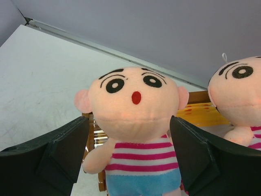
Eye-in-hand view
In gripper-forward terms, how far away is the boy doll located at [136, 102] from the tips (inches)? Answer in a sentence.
Only counting the approach direction, the boy doll located at [136, 102] is forward of the fingertip plane by 0.8 inches.
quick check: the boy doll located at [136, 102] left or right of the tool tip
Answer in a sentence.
To grasp the boy doll located at [136, 102], the jaws have to slide right.
